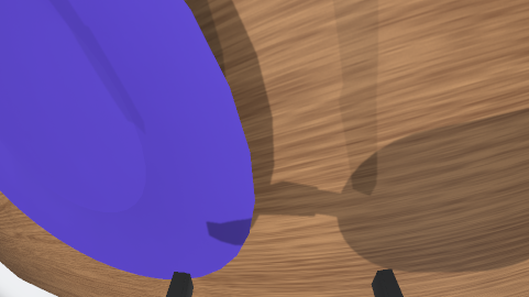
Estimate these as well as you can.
### To center the plate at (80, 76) on the gripper's axis, what sideways and vertical motion is required? [centimeters]
About 8.5 centimeters to the left and 7.3 centimeters up.

### Is the tool tip left of point (23, 19)? Reply YES or NO.
NO.

### quick one: wrist camera frame, up or down for the fingers to point at point (23, 19)
Should be up.

### Tool tip moves 7 centimeters along its heading. Still short of the plate afterwards? Reply YES or NO.
NO.

### What's the forward offset of point (23, 19) from the fingertips along the tool axis? [centimeters]
Roughly 4.1 centimeters.

